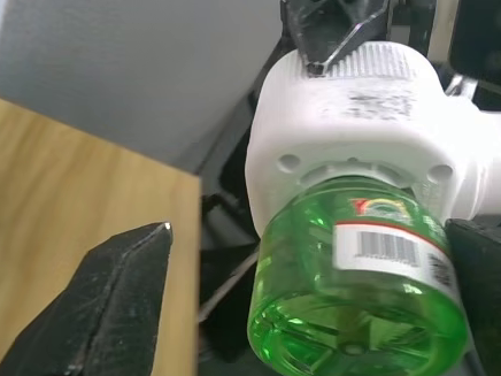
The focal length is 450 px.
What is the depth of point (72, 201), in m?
0.451
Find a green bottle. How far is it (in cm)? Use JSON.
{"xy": [361, 288], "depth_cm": 8.1}
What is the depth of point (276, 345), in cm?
9.6
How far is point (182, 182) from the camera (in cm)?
55.9
